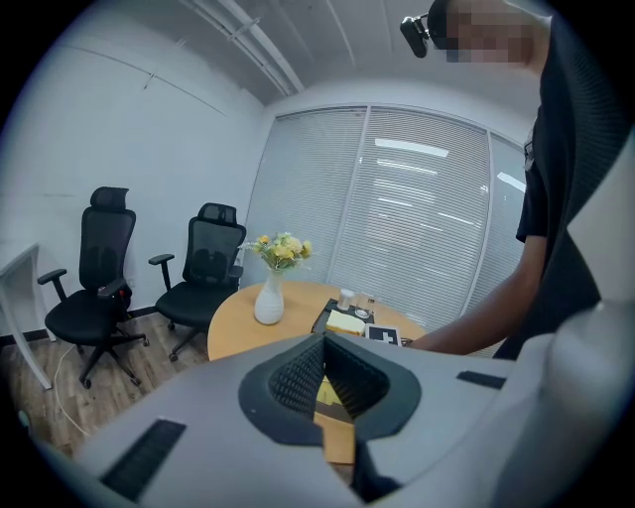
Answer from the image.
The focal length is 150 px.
* **the spot at x=210, y=350 z-depth:** 0.299 m
* **the spot at x=238, y=236 depth:** 1.192 m
* **deeper object, the spot at x=221, y=309 vs the spot at x=215, y=161:** The spot at x=215, y=161
* **straight-line distance the spot at x=336, y=157 to the spot at x=215, y=161:** 1.159 m
* **the spot at x=336, y=157 distance from lens:** 1.152 m
* **Euclidean distance the spot at x=221, y=309 to the spot at x=210, y=350:** 0.210 m
